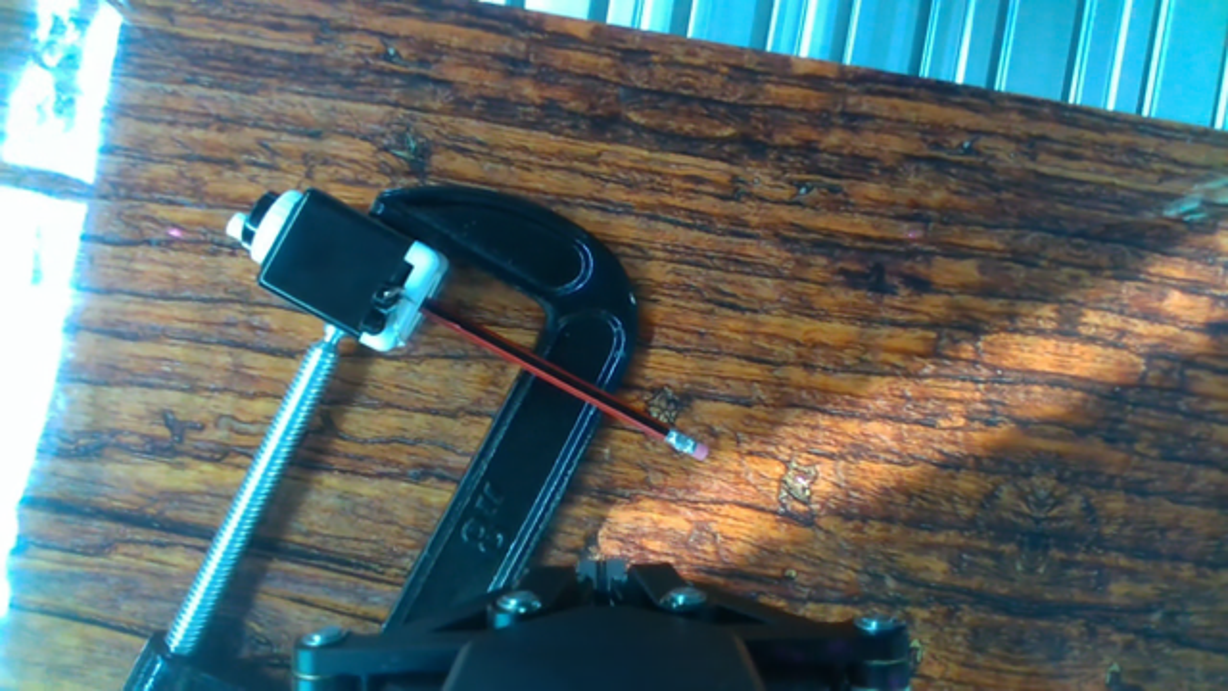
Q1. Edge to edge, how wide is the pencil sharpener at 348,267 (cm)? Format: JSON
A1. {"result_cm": 4.2}

